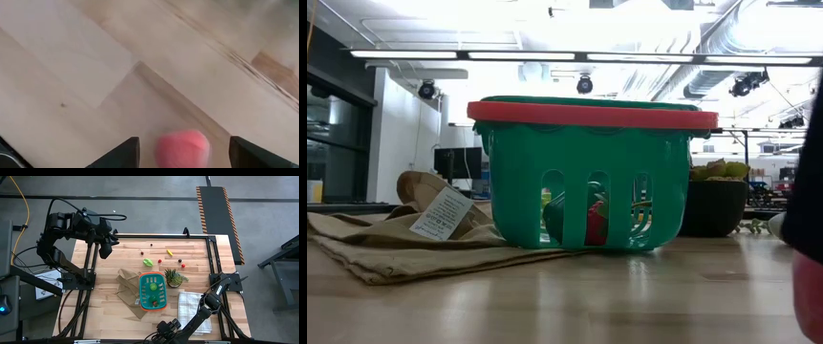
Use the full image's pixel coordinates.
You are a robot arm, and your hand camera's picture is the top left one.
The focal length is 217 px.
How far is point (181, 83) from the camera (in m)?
0.139
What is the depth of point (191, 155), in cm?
10.5
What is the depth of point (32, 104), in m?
0.139
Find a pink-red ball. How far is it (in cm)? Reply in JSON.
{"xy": [182, 155], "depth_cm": 10.6}
